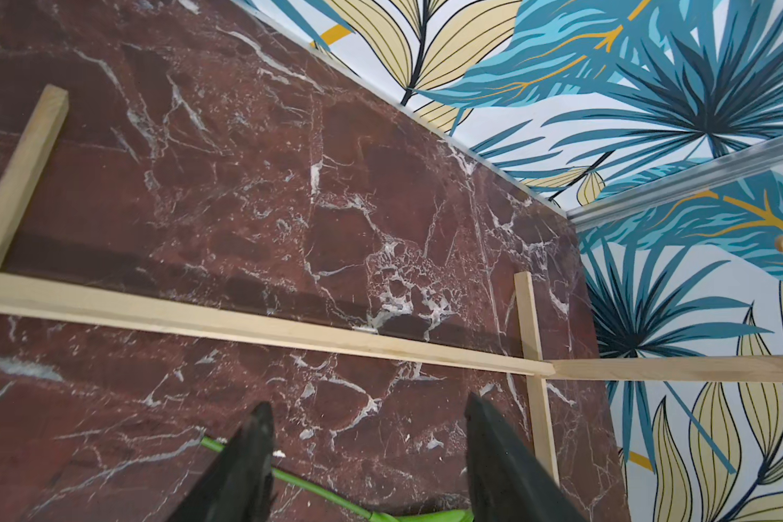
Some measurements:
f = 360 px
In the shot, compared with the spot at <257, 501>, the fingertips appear higher.
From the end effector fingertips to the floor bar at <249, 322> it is 19 cm.
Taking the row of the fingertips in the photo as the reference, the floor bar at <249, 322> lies above it.
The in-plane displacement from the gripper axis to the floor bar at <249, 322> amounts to 9 cm to the left and 10 cm down.
